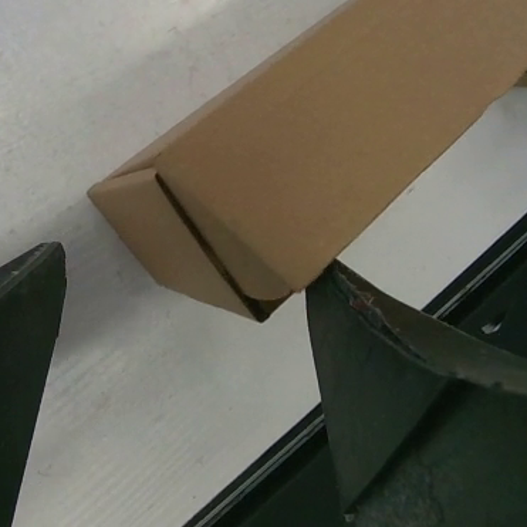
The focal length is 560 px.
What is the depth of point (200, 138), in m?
0.13
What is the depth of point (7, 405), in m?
0.11
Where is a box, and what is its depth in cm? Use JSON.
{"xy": [247, 198], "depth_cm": 12.8}
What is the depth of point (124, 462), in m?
0.23
